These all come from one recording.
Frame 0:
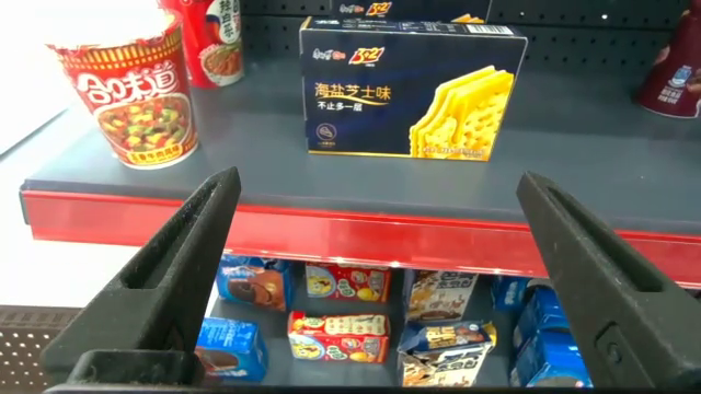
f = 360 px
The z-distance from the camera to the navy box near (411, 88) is 25.8 centimeters.
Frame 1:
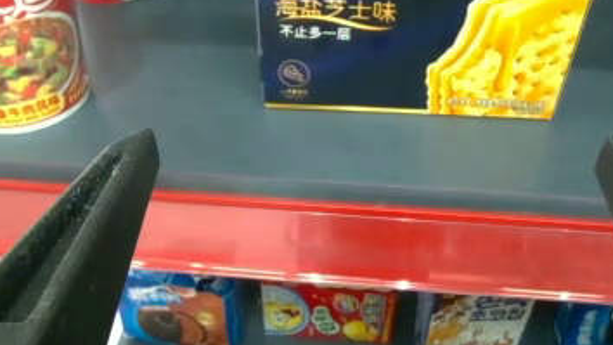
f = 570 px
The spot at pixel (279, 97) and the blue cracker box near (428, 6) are 8.6 centimeters apart.
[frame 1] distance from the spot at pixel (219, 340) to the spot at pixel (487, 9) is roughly 45.7 centimeters
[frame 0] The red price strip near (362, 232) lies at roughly 25.4 centimeters from the camera.
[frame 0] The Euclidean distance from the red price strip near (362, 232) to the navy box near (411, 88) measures 11.0 centimeters.
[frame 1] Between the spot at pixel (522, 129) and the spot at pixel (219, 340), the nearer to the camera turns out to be the spot at pixel (522, 129).
